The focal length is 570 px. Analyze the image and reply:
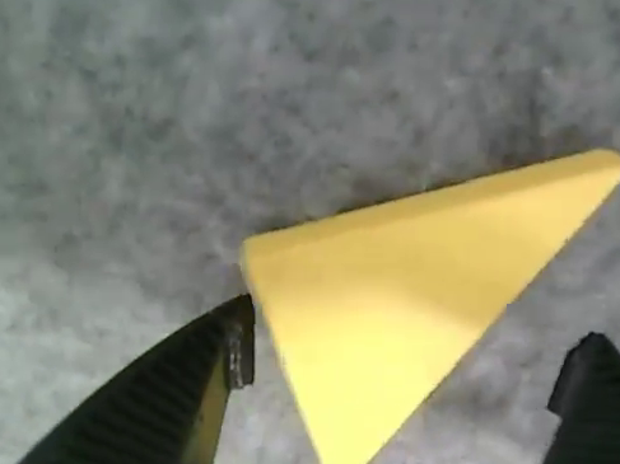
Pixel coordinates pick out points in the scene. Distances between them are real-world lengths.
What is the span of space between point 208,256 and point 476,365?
0.064 meters

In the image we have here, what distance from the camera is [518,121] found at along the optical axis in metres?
0.104

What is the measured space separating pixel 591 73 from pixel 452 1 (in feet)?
0.090

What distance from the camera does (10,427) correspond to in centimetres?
13.9

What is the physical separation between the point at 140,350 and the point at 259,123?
0.059m

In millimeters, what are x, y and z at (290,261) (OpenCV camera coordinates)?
(-4, 6, 109)

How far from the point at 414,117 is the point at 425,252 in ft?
0.082

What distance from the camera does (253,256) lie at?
0.109m

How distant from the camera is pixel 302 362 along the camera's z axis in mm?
119

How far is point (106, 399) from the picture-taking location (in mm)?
91

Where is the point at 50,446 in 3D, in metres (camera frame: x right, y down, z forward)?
(-0.037, 0.031, 0.082)

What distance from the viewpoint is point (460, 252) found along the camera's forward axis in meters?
0.108

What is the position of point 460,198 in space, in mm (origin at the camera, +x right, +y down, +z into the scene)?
(27, -6, 105)

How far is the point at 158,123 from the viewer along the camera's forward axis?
10.4 centimetres

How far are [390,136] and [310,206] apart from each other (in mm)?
20

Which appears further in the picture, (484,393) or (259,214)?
(484,393)

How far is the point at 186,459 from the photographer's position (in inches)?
3.42

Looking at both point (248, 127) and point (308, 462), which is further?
point (308, 462)

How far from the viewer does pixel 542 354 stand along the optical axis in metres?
0.128

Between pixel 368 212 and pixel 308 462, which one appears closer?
pixel 368 212
